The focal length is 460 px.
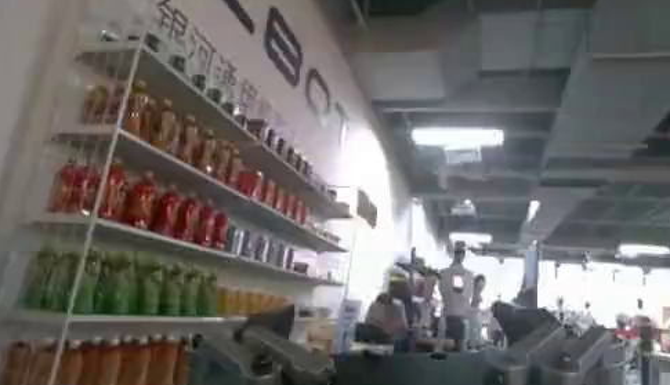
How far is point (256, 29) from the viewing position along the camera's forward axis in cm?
323.1

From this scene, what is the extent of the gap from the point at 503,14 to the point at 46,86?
4198 mm

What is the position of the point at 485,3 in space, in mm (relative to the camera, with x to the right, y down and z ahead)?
(1557, -1947, 4625)

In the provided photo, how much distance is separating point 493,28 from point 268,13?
2.62 m

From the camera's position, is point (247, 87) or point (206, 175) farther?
point (247, 87)

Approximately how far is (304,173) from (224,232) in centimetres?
107.4

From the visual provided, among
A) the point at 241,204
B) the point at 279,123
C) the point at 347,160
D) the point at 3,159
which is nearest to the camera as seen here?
the point at 3,159

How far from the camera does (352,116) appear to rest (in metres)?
5.41

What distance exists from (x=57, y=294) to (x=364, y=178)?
4.52 meters

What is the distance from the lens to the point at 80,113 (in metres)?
1.78

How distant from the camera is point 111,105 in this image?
1739 mm

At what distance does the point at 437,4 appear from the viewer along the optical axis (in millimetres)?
4853

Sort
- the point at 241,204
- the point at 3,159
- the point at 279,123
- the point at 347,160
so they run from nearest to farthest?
the point at 3,159 → the point at 241,204 → the point at 279,123 → the point at 347,160

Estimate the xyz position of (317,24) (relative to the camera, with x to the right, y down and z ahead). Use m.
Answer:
(-0.153, -1.545, 4.275)

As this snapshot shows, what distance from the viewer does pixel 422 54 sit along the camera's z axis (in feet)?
15.62

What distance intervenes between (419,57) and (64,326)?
421.9 cm

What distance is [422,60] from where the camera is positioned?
484.4cm

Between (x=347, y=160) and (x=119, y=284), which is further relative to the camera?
(x=347, y=160)

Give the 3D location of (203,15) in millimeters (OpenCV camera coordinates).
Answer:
(-728, -989, 2662)

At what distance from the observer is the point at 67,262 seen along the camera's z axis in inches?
61.57

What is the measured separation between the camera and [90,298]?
1.56m

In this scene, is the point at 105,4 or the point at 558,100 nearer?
the point at 105,4

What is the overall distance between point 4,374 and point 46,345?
0.13m
